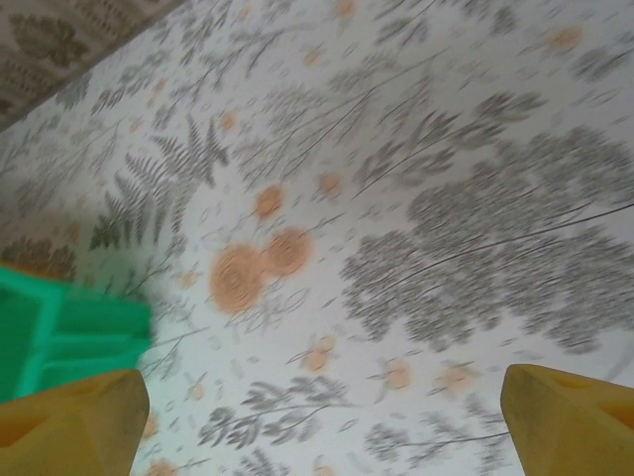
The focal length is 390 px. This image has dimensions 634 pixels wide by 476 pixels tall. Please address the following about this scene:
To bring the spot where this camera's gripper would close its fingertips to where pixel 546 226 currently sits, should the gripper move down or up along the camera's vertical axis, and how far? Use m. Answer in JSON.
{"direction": "up", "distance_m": 0.041}

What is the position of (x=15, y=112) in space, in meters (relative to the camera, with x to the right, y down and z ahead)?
(-0.385, -0.158, 0.483)

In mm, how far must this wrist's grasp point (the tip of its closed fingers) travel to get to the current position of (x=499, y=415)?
126

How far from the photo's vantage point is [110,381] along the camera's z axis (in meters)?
0.082

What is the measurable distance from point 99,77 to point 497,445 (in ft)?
1.479

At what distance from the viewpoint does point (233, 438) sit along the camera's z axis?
0.234 meters

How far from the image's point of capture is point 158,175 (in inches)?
12.45

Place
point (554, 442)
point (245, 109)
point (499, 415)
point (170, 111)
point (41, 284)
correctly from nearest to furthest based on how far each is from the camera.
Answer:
1. point (554, 442)
2. point (499, 415)
3. point (41, 284)
4. point (245, 109)
5. point (170, 111)

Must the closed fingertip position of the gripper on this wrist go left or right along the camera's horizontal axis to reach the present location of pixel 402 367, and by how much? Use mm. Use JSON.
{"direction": "right", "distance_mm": 42}

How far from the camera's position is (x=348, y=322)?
0.718ft

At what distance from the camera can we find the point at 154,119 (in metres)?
0.334

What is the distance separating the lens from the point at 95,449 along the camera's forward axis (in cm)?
7.5

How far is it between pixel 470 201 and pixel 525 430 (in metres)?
0.139

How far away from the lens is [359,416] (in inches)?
8.07

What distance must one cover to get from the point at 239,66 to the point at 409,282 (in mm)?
215

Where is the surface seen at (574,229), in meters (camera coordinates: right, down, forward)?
(0.120, -0.004, 0.181)

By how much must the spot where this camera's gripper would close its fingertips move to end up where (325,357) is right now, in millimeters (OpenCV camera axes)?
(2, 33, 127)

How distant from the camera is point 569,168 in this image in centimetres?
18.7

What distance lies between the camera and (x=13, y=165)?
0.426 metres

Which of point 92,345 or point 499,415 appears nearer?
point 499,415

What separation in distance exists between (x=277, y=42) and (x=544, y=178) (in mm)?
211

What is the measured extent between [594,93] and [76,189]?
1.331ft

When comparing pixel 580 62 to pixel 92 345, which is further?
pixel 92 345

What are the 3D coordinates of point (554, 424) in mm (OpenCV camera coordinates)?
(46, 37, 75)

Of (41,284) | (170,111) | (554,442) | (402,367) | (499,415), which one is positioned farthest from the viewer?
(170,111)

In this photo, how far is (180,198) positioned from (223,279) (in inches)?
3.14

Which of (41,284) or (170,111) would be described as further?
(170,111)
